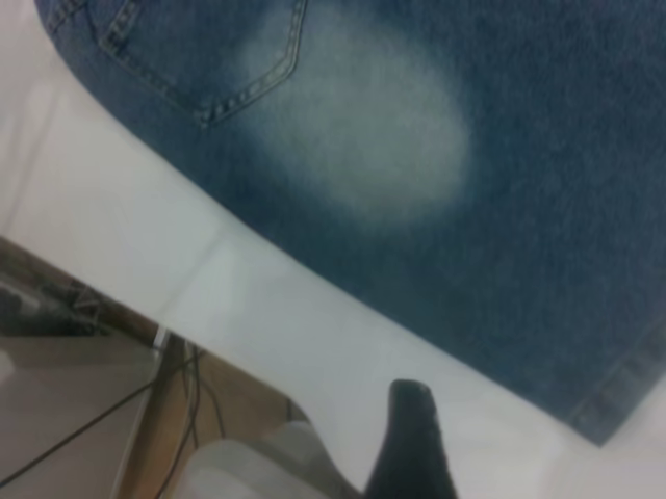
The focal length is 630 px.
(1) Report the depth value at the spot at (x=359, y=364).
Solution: about 34.6 cm
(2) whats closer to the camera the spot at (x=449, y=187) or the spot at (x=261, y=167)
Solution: the spot at (x=449, y=187)
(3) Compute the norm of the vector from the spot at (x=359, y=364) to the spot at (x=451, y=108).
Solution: about 14.5 cm
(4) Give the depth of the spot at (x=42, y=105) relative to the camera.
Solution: about 47.1 cm
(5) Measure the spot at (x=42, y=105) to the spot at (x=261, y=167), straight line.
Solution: about 20.2 cm
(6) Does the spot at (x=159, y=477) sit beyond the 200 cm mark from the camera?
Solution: no
